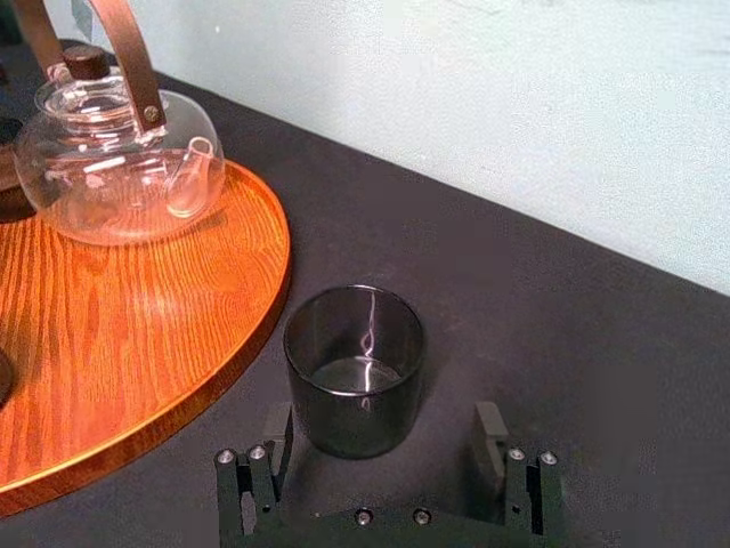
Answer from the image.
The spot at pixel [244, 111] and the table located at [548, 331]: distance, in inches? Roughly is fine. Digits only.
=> 17
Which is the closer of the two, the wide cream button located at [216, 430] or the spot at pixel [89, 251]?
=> not in view
